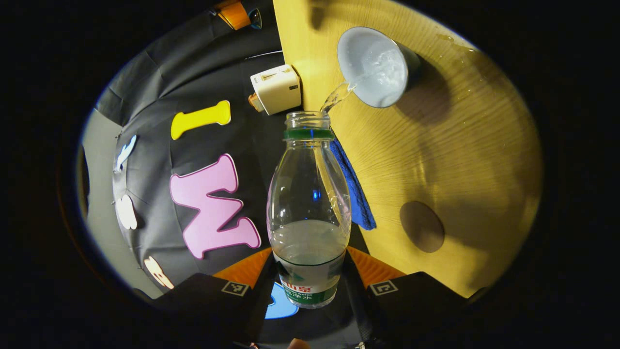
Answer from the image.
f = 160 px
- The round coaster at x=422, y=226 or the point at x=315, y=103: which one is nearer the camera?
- The round coaster at x=422, y=226 is closer.
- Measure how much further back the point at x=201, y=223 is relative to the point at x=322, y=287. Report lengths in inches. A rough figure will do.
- 13 in.
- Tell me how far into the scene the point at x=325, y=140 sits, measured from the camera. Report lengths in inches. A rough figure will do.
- Maybe 4 in.
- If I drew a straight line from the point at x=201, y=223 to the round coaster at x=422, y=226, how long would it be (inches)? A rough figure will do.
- ~24 in
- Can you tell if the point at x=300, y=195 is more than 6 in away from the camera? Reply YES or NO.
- NO
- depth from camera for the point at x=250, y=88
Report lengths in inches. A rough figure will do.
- 23 in, roughly.
